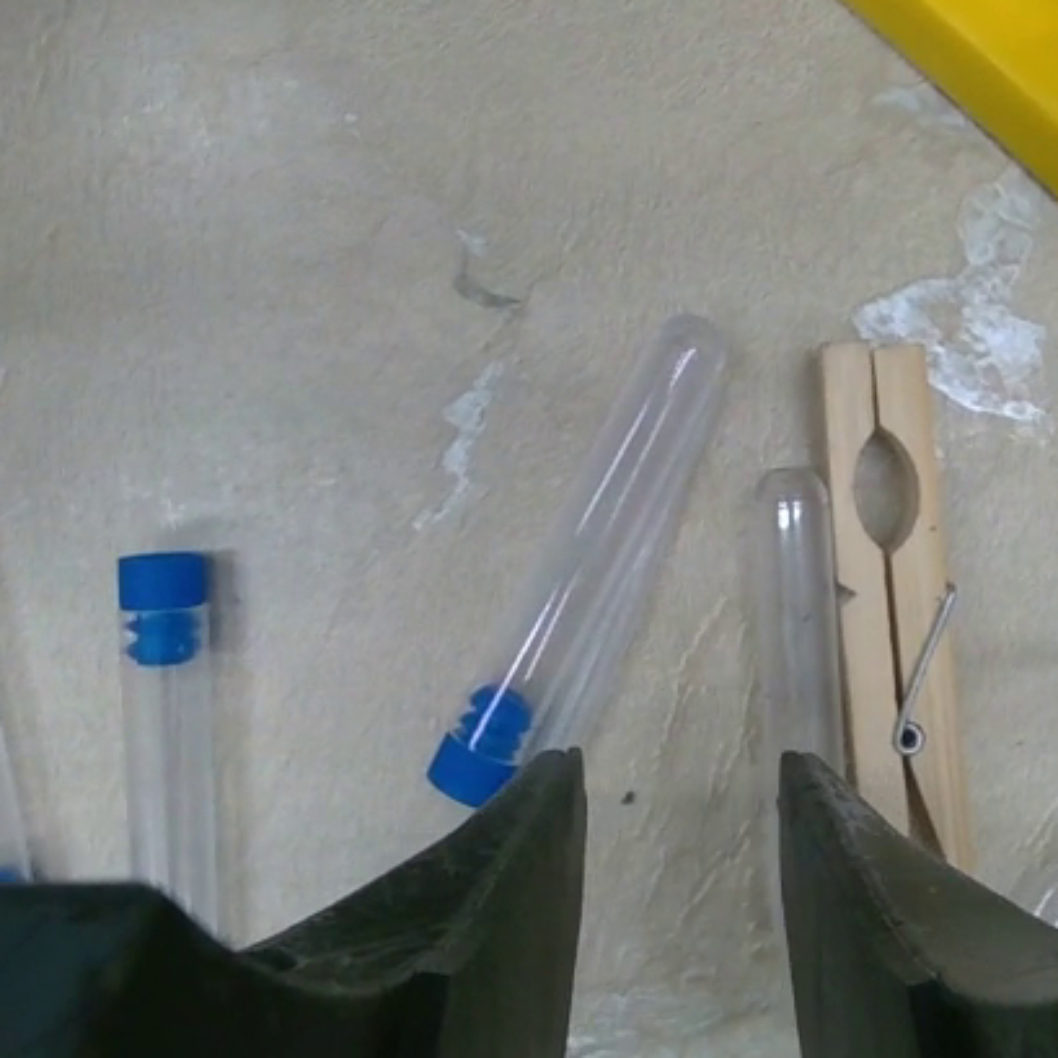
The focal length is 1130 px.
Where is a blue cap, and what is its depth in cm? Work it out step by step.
Pixel: (156, 578)
Edge pixels: (117, 584), (207, 578)
Size in the image = √((207 - 117)² + (584 - 578)²) = 90 px
Actual size ≈ 1.3 cm
Depth = focal length · actual size / size in the image = 1130 · 1.3 / 90 = 16.3 cm
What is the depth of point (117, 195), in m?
0.18
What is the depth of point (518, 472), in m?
0.18
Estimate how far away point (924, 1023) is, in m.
0.06
